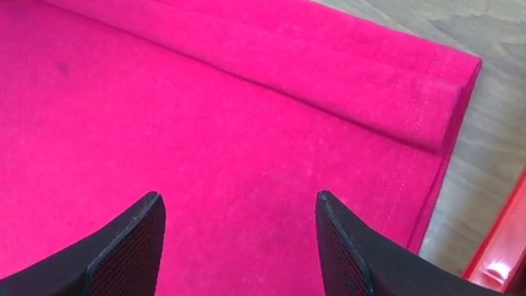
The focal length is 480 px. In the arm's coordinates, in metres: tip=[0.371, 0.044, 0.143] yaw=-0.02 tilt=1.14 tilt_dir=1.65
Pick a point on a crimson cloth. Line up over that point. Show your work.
Crimson cloth: at (28, 105)
Where the gripper would land: (294, 232)
Error right in the image ≈ -0.181 m
Error up in the image ≈ 0.090 m
Image right, in the arm's axes = (cos(yaw), sin(yaw)) = (cos(-0.02), sin(-0.02)) = (1.000, -0.020)
Image up, in the arm's axes = (-sin(yaw), cos(yaw)) = (0.020, 1.000)
Move = error right · image right + error up · image up = -0.181 · (1.000, -0.020) + 0.090 · (0.020, 1.000) = (-0.179, 0.094) m
Target = tip + move = (0.371, 0.044) + (-0.179, 0.094) = (0.192, 0.138) m
Distance to move = √((-0.179)² + 0.094²) = 0.202 m
Lined up before moving (within 0.02 m)? 0.202 ≥ 0.02, so no
